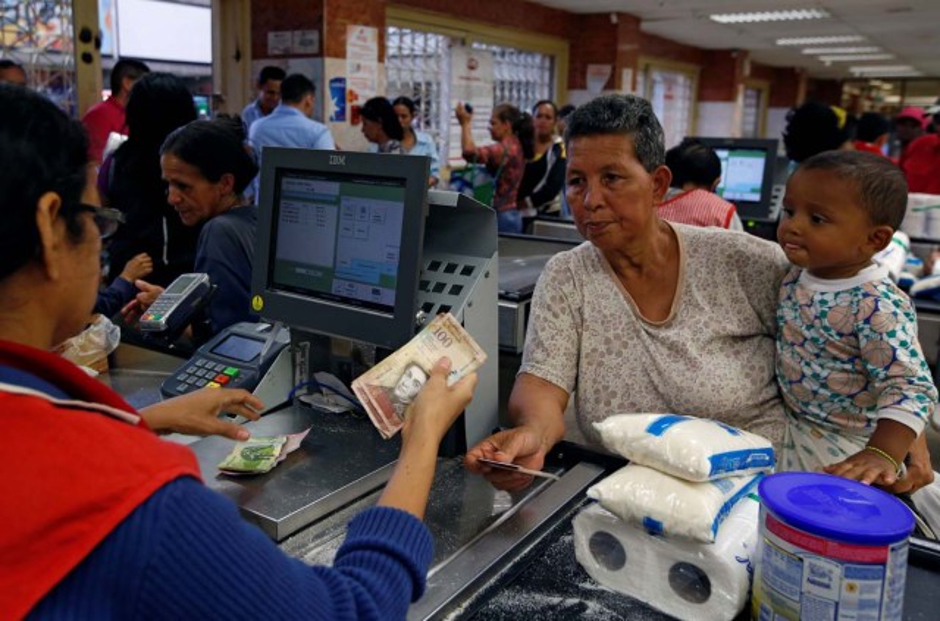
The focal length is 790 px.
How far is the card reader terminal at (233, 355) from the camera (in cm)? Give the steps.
Endpoints: (163, 396), (287, 330)
Physical size: about 26.2 cm
Size in the image = sqrt((287 - 163)^2 + (396 - 330)^2) = 140 px
Depth = focal length * physical size / size in the image = 790 * 26.2 / 140 = 147.8 cm
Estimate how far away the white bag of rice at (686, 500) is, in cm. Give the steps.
Endpoints: (590, 487), (744, 498)
Physical size: about 17.8 cm
Size in the image = sqrt((744 - 590)^2 + (498 - 487)^2) = 154 px
Depth = focal length * physical size / size in the image = 790 * 17.8 / 154 = 91.3 cm
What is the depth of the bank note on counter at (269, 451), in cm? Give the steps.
Endpoints: (217, 468), (310, 428)
Physical size: about 15.0 cm
Size in the image = sqrt((310 - 217)^2 + (468 - 428)^2) = 101 px
Depth = focal length * physical size / size in the image = 790 * 15.0 / 101 = 117.3 cm
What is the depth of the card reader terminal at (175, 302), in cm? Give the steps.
Endpoints: (203, 273), (152, 332)
Physical size: about 16.8 cm
Size in the image = sqrt((203 - 152)^2 + (332 - 273)^2) = 78 px
Depth = focal length * physical size / size in the image = 790 * 16.8 / 78 = 170.2 cm
